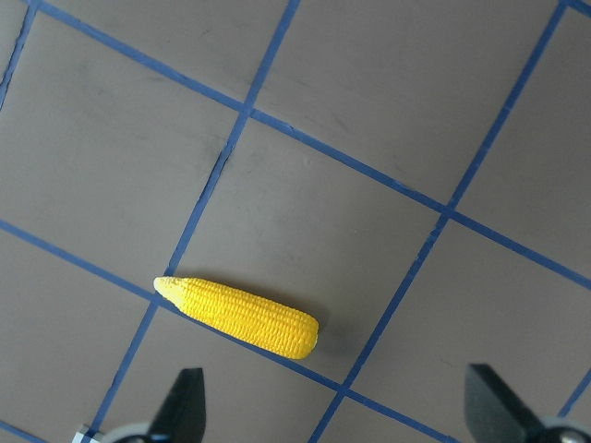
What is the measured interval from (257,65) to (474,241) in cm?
29.7

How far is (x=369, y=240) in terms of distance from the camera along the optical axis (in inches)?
18.41

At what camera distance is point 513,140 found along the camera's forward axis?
444 mm

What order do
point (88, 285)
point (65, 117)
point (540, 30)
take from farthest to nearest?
point (88, 285) → point (65, 117) → point (540, 30)

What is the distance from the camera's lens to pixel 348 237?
0.468 m

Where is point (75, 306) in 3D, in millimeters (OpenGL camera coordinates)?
(-258, -99, -491)

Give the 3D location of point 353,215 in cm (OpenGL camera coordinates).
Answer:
(5.8, 0.6, -46.3)

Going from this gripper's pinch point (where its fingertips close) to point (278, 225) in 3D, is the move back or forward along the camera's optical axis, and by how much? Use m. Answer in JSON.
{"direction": "forward", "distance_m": 0.308}

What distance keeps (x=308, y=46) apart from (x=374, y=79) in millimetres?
75

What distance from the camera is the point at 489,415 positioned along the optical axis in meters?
0.126

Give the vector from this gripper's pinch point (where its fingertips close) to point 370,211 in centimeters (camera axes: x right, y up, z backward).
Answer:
(6.5, 6.8, -30.2)

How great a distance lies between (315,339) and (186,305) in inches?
5.52

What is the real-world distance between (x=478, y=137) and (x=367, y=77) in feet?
0.431

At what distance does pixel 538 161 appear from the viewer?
447 millimetres

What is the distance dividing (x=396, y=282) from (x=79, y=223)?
358 mm

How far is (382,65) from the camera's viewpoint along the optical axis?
0.436 metres

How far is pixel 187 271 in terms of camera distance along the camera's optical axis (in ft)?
1.577

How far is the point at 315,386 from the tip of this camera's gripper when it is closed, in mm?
365

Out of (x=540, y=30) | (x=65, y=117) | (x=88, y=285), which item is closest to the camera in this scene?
(x=540, y=30)

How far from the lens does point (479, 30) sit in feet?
1.401

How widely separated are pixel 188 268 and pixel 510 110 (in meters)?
0.382

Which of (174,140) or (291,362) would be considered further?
(291,362)

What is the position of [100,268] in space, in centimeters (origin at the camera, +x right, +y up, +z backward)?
(-22.5, -5.4, -48.3)

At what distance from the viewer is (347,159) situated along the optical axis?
0.453m

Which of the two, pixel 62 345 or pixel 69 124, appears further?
pixel 62 345

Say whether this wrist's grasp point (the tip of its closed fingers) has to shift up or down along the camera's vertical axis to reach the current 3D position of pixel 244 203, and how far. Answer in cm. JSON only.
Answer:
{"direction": "up", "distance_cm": 7.7}

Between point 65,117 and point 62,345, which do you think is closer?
point 65,117
